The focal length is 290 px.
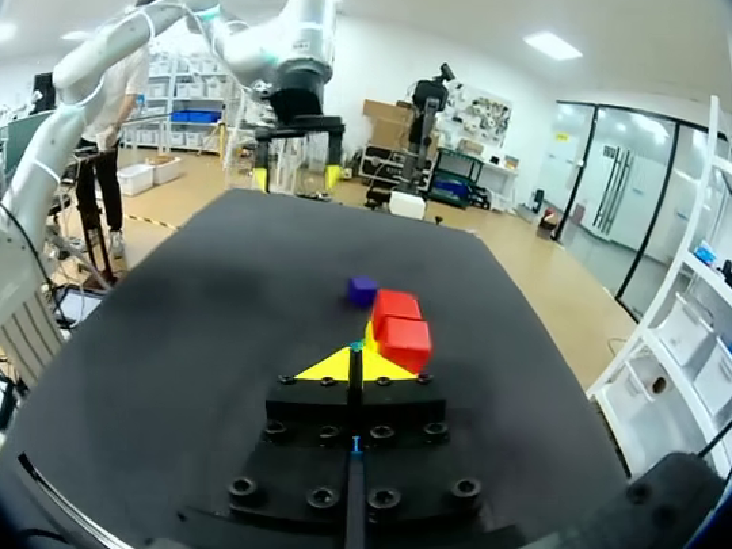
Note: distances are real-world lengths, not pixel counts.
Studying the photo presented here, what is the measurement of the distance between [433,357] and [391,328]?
175 mm

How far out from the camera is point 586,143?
9.633 ft

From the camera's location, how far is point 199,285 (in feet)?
1.143

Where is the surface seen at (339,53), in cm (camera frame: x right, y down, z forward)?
(-38.4, -311.3, 316.8)

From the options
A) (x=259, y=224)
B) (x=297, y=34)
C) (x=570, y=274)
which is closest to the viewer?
(x=297, y=34)

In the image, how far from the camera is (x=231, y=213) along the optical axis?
1.798 feet

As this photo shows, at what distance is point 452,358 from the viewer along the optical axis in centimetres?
34.3

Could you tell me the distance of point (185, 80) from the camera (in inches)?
118.44

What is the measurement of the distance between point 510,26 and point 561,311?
3.663m

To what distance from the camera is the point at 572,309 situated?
2.064 meters

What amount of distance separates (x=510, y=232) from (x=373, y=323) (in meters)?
3.798

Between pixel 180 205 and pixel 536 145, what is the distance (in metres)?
5.046

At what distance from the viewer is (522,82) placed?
10.670ft

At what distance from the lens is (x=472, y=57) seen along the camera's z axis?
3.132 metres

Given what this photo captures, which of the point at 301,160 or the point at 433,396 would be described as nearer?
the point at 433,396

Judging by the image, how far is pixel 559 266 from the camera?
2856mm

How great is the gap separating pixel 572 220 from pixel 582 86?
2178 mm

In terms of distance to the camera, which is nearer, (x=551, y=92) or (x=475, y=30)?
(x=475, y=30)

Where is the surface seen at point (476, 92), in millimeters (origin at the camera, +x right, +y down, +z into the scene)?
(1675, -2687, 3435)

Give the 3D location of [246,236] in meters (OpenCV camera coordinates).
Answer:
(-0.217, -0.066, 0.485)

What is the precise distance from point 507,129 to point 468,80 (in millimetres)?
1004

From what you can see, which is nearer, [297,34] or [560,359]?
[297,34]

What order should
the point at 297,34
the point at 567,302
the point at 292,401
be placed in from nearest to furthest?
the point at 292,401 < the point at 297,34 < the point at 567,302
